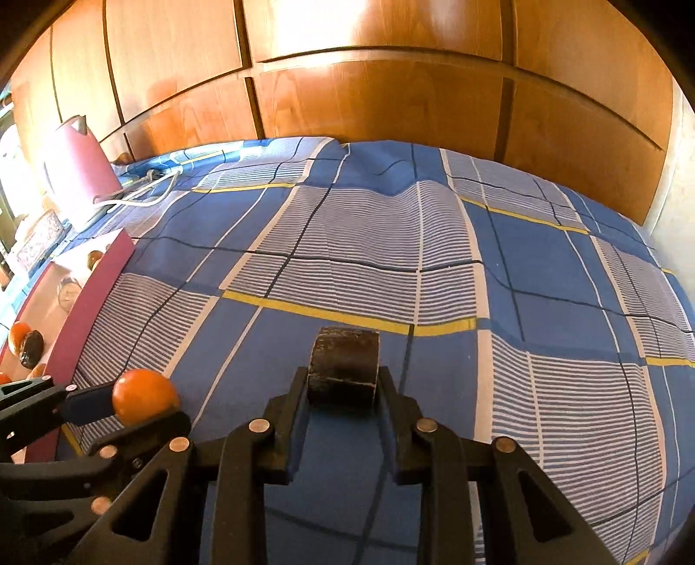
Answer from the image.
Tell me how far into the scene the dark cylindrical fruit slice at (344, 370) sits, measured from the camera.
About 0.100 metres

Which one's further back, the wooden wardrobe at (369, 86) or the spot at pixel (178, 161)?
The spot at pixel (178, 161)

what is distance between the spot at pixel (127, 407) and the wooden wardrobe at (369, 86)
About 0.428 metres

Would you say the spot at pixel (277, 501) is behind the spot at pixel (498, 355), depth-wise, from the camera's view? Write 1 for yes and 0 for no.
0

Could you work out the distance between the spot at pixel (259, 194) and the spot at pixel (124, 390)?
About 0.239 metres

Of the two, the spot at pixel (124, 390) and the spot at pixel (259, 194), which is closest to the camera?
The spot at pixel (124, 390)

